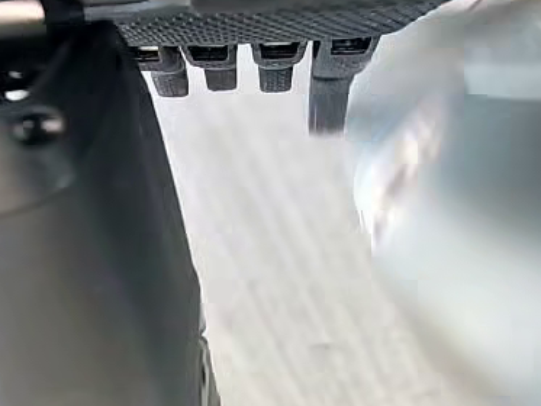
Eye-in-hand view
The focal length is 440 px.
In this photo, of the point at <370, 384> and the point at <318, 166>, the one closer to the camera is the point at <318, 166>.
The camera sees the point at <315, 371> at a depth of 85.7 centimeters.
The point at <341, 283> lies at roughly 75.1 centimeters from the camera.
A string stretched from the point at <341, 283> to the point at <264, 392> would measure 33.0 centimeters.
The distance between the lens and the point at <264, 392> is 92.4 centimeters.
